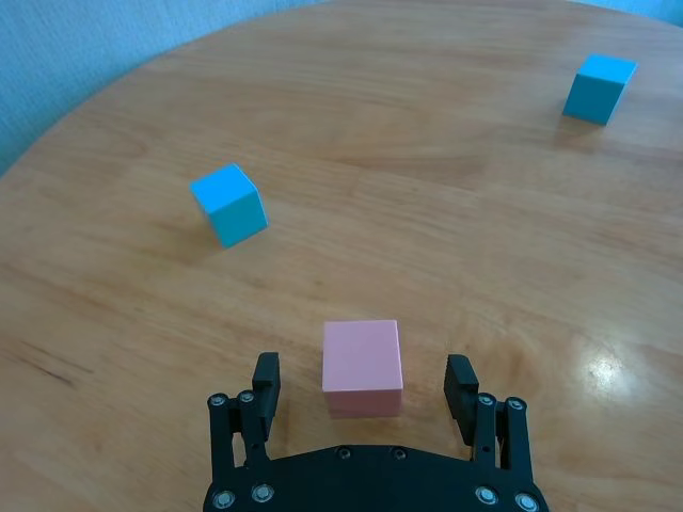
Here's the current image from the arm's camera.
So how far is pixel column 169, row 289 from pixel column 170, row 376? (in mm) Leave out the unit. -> 53
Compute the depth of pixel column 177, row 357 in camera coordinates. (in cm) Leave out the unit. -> 20.4
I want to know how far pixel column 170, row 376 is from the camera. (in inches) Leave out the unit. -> 7.8
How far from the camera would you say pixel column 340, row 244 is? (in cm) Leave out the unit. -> 24.0
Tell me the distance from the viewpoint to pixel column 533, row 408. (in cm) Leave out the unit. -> 17.4
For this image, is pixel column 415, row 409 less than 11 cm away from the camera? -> No
